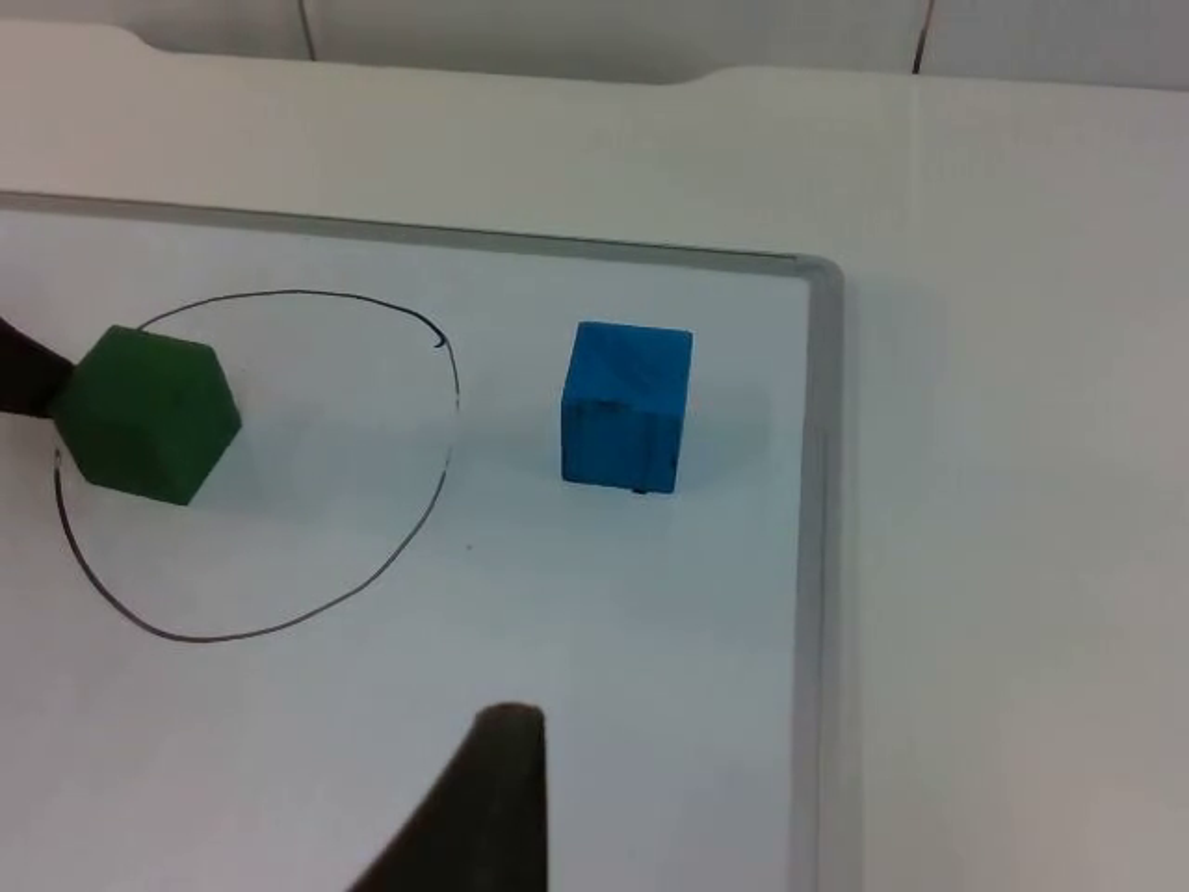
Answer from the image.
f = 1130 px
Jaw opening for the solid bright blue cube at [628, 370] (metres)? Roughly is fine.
0.05 m
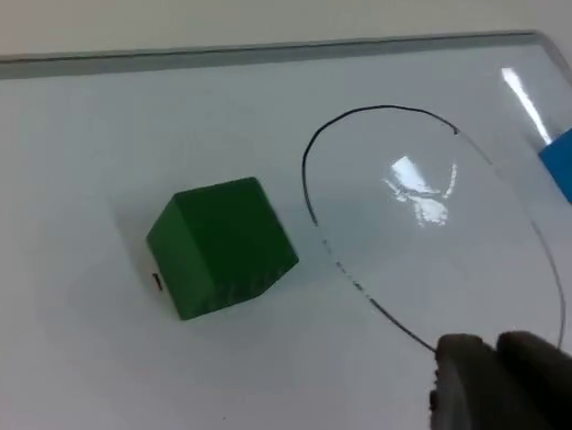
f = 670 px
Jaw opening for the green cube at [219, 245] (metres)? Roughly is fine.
0.07 m
